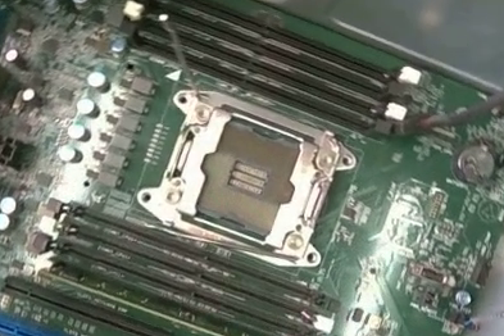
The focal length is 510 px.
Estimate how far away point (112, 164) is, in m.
0.26
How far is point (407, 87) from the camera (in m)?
0.28
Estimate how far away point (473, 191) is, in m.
0.28
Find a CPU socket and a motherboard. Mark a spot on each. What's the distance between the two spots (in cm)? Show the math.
CPU socket: at (248, 177), depth ~ 27.0 cm
Motherboard: at (191, 204), depth ~ 26.5 cm
Offset in the image plane ~ 3.3 cm
Depth offset = 27.0 - 26.5 = 0.5 cm
Straight-line distance = sqrt(offset in the image plane**2 + depth offset**2) = sqrt(3.3**2 + 0.5**2) = 3.3 cm
